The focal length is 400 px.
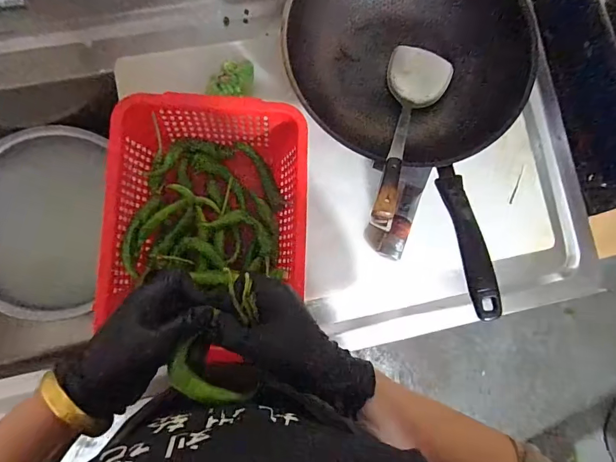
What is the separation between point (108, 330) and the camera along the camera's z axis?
31.9 centimetres

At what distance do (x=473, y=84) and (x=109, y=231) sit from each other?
0.52 m

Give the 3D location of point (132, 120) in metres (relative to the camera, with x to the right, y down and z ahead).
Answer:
(-0.210, -0.132, 0.479)

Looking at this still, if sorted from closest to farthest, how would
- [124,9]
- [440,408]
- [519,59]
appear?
1. [440,408]
2. [519,59]
3. [124,9]

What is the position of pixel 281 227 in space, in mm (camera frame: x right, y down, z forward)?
(-36, -4, 540)

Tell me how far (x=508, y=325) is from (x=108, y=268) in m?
1.31

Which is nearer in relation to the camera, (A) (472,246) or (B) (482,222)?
(A) (472,246)

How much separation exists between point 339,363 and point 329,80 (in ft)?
1.41

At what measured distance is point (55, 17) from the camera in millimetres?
557

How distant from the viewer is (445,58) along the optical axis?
1.941 ft

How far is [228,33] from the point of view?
2.083ft

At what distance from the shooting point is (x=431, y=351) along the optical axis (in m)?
1.37

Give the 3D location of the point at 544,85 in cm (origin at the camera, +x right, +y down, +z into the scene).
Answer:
(38.4, -23.7, 64.9)

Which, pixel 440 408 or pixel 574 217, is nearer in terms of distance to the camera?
pixel 440 408

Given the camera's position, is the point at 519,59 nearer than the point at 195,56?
Yes

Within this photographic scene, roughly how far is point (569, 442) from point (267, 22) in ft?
5.24

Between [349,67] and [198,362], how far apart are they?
473 mm

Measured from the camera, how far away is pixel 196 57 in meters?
0.59

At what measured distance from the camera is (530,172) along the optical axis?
59.9cm

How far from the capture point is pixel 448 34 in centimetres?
58.4

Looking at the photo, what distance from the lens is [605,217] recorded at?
163.9 centimetres

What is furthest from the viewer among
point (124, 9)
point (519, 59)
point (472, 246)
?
point (124, 9)
